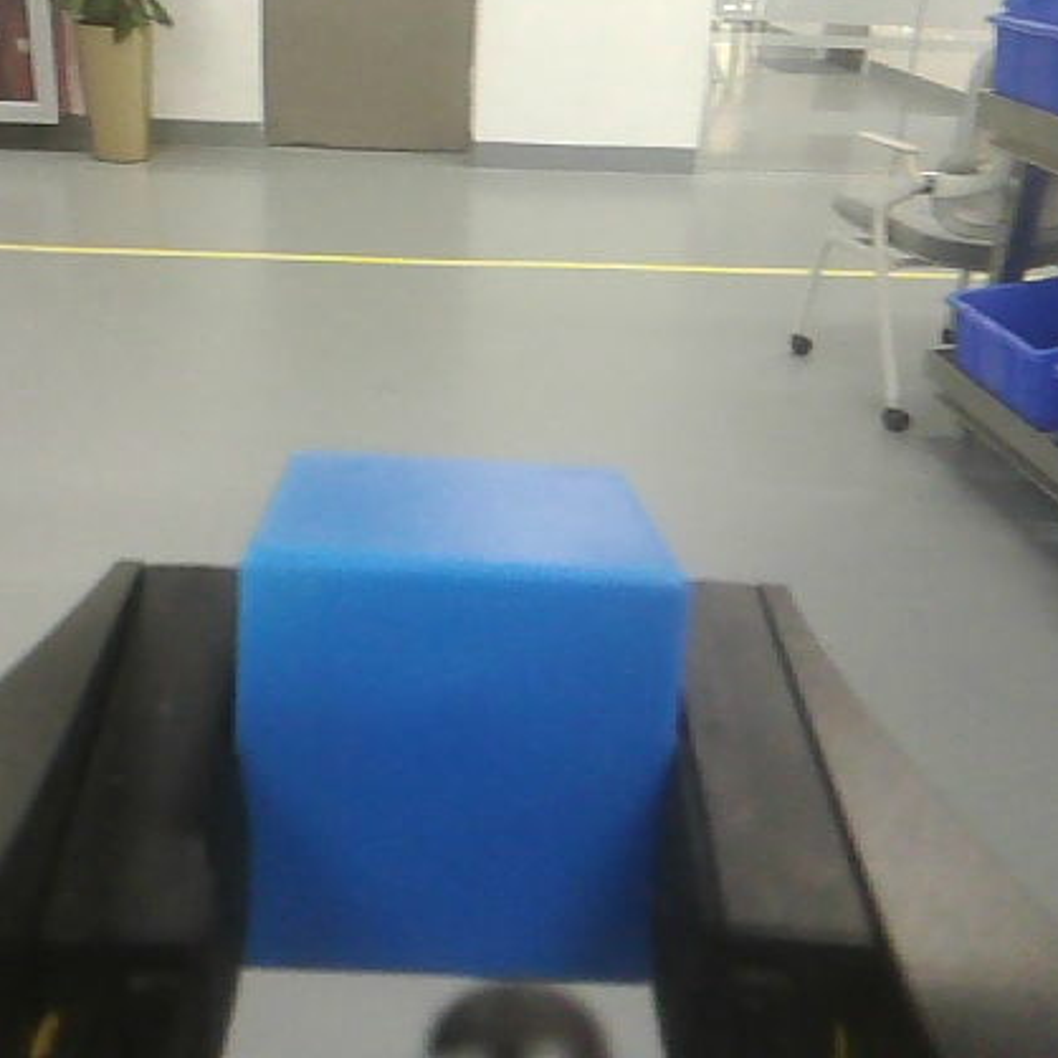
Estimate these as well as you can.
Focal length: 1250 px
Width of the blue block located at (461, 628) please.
32 millimeters
